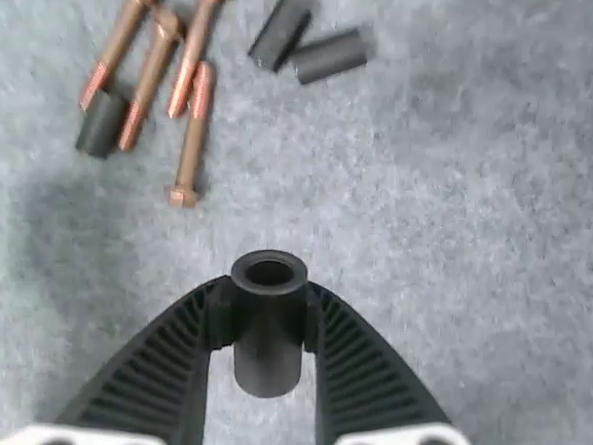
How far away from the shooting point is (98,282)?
0.270m

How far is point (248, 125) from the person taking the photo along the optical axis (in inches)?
9.62

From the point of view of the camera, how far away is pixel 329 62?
0.717 ft

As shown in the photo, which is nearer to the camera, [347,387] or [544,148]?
[347,387]

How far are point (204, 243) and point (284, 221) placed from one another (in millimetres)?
47

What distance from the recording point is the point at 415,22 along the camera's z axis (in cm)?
22.5

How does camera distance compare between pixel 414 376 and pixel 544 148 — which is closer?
pixel 414 376

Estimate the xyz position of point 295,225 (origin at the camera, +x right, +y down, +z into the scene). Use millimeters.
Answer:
(-1, 2, 249)

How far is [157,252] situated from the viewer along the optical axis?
0.262m

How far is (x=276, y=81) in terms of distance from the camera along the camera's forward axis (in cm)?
23.9

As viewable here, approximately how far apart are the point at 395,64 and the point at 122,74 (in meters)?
0.144

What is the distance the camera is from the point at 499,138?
228 mm

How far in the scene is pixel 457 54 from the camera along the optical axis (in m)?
0.225

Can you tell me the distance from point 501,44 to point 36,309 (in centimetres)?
29.3

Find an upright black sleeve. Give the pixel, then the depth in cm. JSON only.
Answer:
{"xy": [267, 356], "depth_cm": 12.3}

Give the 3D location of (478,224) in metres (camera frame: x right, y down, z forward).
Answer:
(0.092, 0.001, 0.236)

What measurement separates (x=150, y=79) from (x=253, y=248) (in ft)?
0.336

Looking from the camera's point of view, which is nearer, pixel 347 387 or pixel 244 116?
pixel 347 387
